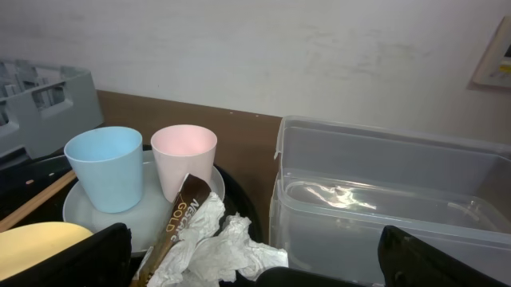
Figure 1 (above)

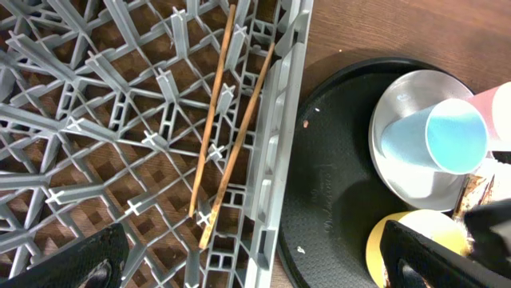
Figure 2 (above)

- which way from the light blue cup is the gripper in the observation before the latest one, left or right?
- Right
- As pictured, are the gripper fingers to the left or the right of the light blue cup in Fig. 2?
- Left
